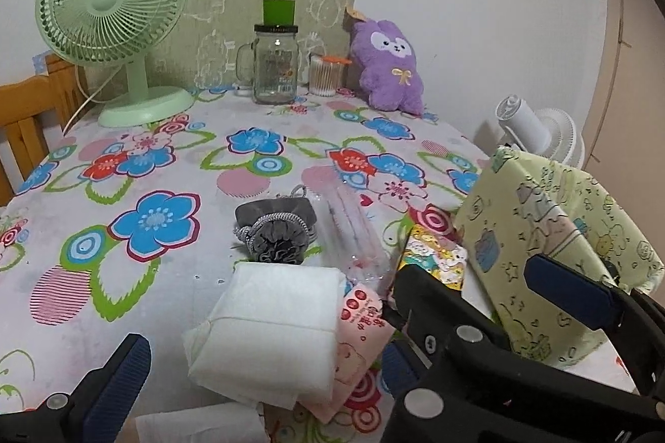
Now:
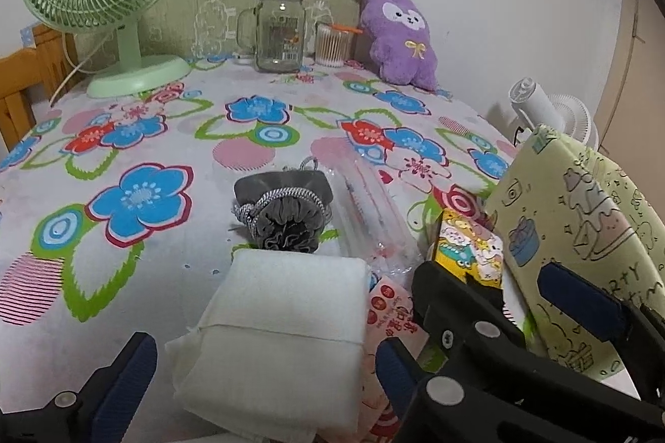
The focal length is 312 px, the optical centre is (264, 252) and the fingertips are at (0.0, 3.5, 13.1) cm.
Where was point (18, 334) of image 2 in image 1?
[52, 332]
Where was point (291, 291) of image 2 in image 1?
[279, 293]
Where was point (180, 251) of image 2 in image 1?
[191, 264]
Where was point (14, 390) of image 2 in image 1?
[49, 378]
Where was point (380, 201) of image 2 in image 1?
[355, 221]
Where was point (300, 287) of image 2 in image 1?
[286, 290]
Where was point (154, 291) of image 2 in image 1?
[171, 296]
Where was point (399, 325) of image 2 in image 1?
[369, 321]
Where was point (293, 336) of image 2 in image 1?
[281, 326]
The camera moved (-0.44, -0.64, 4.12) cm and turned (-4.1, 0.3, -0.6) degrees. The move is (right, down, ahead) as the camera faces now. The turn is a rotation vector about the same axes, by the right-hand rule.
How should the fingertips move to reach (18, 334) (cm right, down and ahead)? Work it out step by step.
Same point in image 1: (52, 332)
Lens distortion: too large to triangulate
Depth ≈ 13.6 cm
Right of the camera ≈ -14.4 cm
Down from the camera ≈ 4.8 cm
Offset = (right, down, depth) - fingertips = (-14.4, 4.8, 13.6) - (0.0, 3.5, 13.1) = (-14.4, 1.3, 0.5) cm
Between the fingers? no
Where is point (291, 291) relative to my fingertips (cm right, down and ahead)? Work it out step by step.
Same point in image 1: (279, 293)
Lens distortion: small
Corrected for the turn = (279, 293) rotated by (4.1, -0.3, 0.6) degrees = (277, 271)
Parallax in y = 271 - 291 = -20 px
Pixels from centre = 271 - 252 = 19 px
Depth = (focal length · move down - pixels from centre · move ahead) / parallax = (312 · (-0.64) - 19 · 4.12) / (-20) = (-199.68 - 78.28) / (-20) = -277.96 / (-20) = 13.9 cm
Right of the camera = (x - centre x) · depth / focal length = (291 - 264) · 13.9 / 312 = 1.2 cm
Down from the camera = (y - centre y) · depth / focal length = (291 - 252) · 13.9 / 312 = 1.7 cm
Offset = (right, down, depth) - fingertips = (1.2, 1.7, 13.9) - (0.0, 3.5, 13.1) = (1.2, -1.8, 0.8) cm
Between the fingers? maybe
